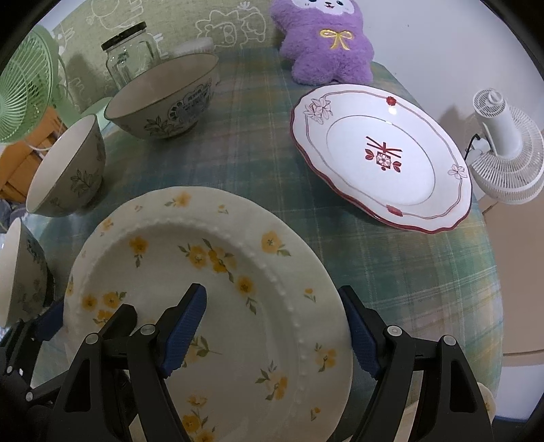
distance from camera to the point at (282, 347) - 0.10 m
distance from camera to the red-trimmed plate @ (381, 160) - 0.16 m
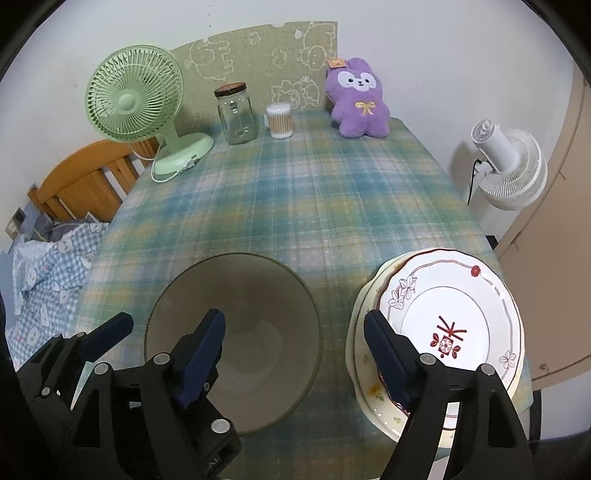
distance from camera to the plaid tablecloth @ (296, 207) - 0.33 m
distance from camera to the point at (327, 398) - 0.19 m
